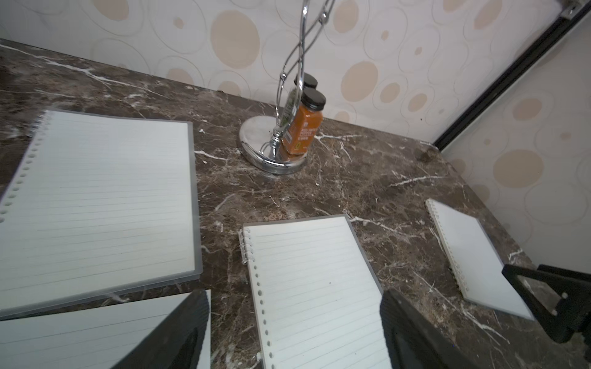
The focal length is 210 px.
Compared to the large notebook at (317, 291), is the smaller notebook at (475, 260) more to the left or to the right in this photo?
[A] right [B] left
[A] right
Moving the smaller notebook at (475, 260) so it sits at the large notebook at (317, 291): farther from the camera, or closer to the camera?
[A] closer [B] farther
[A] closer
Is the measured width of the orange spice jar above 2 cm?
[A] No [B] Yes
[B] Yes
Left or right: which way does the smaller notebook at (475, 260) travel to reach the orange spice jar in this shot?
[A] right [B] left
[B] left
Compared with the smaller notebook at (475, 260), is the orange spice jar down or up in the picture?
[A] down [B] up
[B] up
